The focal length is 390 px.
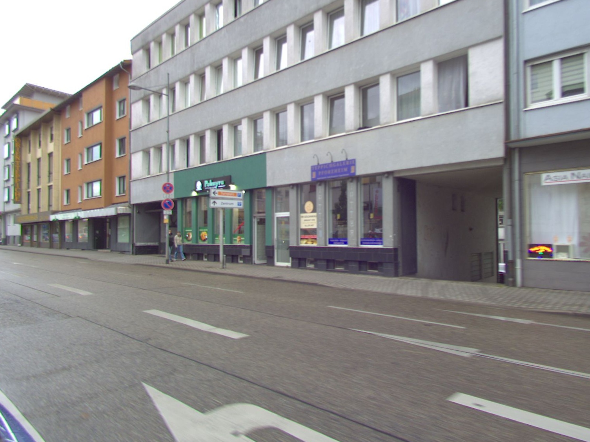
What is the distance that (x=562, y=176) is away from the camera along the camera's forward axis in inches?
398

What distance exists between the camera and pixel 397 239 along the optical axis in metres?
13.7

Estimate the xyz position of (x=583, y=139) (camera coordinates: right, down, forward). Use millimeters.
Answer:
(7449, -2051, 9803)

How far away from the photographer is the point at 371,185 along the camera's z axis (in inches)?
729

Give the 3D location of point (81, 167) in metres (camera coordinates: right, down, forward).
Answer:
(-17.21, -4.21, 32.46)

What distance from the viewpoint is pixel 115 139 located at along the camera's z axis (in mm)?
29544

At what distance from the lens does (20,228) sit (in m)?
46.9

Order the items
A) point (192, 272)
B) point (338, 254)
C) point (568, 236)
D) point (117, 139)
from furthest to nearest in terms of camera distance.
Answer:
point (117, 139) → point (192, 272) → point (338, 254) → point (568, 236)

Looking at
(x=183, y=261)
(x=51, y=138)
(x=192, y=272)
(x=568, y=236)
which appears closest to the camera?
(x=568, y=236)

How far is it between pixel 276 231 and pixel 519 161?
33.4 feet

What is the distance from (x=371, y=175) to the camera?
46.6 feet

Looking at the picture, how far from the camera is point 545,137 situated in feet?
32.3

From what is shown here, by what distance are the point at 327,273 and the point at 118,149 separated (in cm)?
2132

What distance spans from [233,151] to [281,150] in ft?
13.1

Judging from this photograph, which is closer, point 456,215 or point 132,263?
point 456,215

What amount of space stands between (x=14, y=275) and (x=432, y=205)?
53.6 feet

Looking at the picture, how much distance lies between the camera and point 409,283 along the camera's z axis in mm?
12511

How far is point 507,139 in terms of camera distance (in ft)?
36.0

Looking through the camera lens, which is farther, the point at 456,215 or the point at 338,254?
the point at 456,215

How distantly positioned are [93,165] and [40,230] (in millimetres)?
17280

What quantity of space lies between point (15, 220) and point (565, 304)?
57.3m

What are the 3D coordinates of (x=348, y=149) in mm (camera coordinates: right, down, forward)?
(2017, -2611, 14614)

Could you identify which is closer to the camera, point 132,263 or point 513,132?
point 513,132
